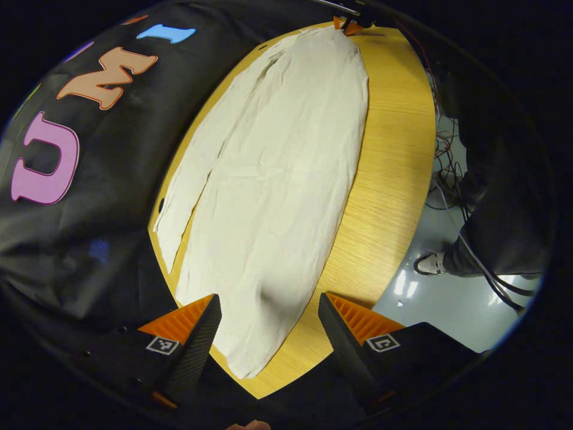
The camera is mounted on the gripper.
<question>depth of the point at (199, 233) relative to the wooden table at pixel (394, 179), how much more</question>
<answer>15.3 cm</answer>
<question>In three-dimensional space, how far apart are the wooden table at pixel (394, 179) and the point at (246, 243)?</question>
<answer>15.9 cm</answer>
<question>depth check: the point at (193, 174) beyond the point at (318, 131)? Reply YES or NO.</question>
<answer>YES</answer>
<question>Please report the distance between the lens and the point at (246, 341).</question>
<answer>16.4 cm</answer>
